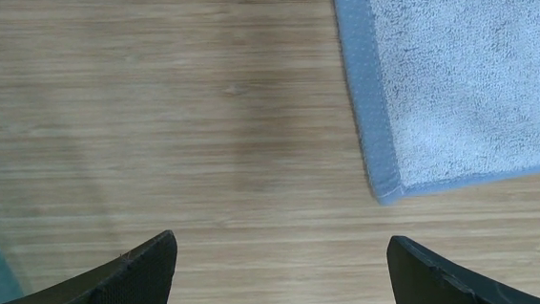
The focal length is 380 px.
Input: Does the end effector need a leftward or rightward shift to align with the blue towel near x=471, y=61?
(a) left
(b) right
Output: (b) right
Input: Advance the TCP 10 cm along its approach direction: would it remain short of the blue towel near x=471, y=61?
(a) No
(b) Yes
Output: (a) No
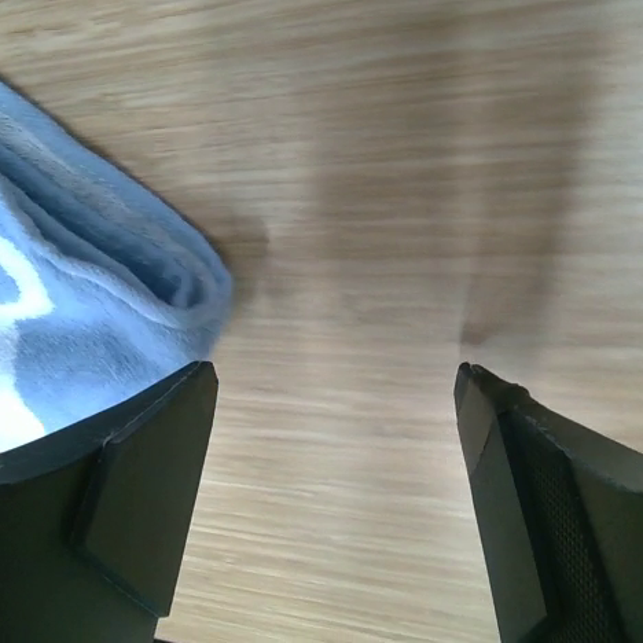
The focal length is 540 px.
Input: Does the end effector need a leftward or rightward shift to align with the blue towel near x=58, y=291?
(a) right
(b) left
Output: (b) left
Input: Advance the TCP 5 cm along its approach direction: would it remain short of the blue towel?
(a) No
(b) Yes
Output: (a) No
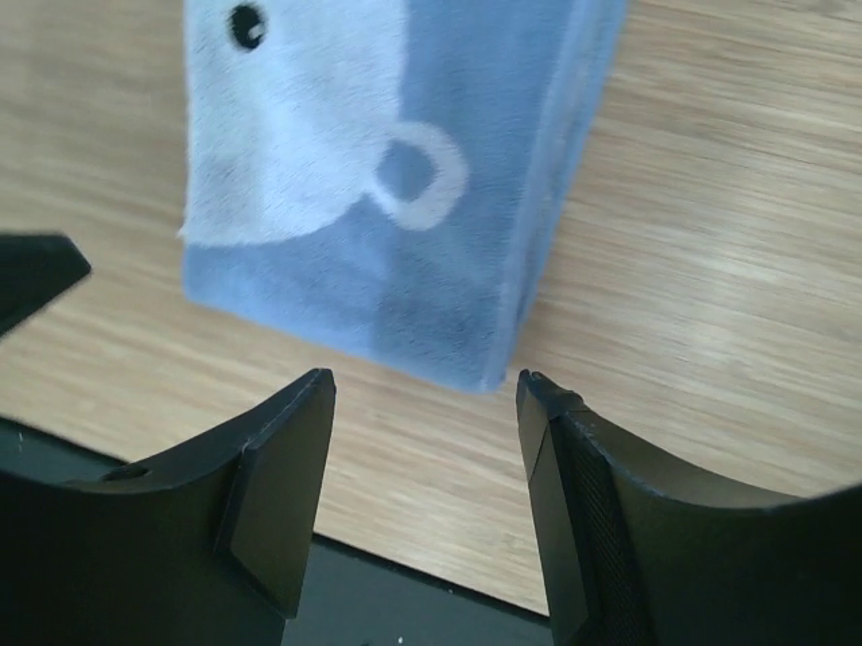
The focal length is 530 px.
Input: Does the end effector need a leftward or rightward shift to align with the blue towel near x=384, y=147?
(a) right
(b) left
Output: (b) left
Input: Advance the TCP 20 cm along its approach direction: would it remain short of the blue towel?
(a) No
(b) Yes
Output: (a) No
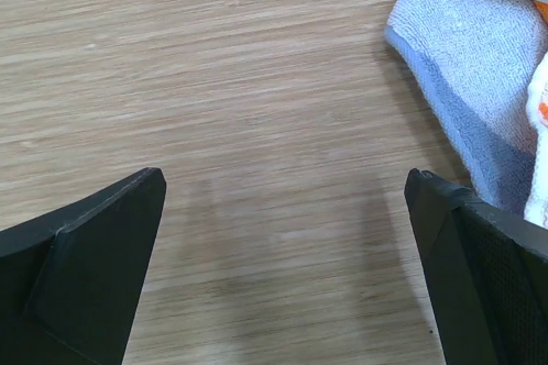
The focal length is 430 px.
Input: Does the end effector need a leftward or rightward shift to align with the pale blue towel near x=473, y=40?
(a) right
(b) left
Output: (a) right
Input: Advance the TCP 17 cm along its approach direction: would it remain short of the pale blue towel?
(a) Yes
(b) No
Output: (b) No
